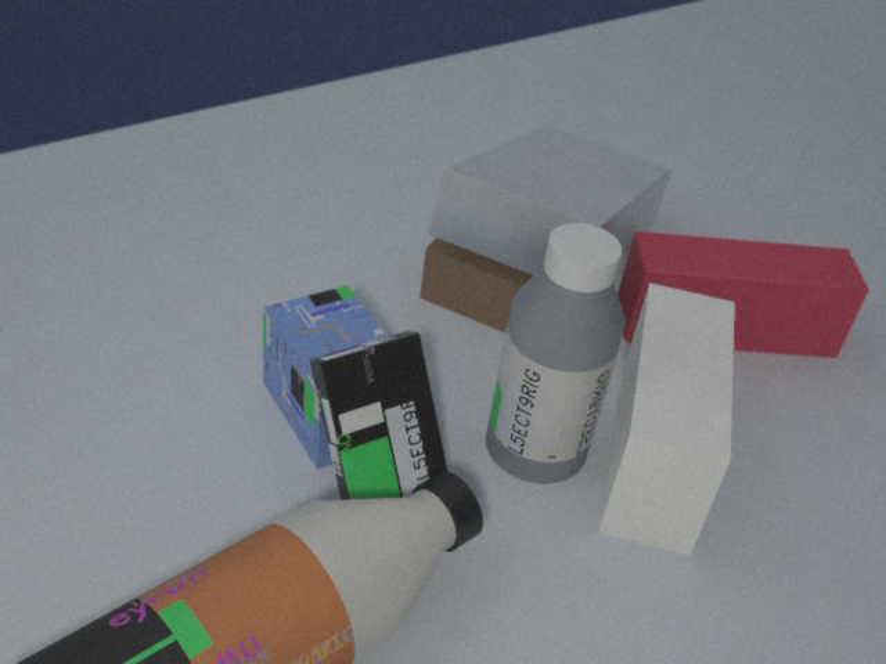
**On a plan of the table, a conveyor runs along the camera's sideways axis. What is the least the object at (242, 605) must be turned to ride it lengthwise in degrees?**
41 deg.

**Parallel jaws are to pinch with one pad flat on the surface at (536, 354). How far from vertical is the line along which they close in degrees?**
90 deg.

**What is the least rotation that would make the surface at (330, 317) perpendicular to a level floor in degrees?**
90 deg.

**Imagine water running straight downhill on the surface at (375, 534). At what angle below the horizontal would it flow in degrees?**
29 deg.

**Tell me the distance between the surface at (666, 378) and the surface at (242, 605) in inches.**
8 inches.

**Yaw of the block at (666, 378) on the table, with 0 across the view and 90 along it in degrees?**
77 deg.

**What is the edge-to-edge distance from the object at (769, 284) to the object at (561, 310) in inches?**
3 inches.

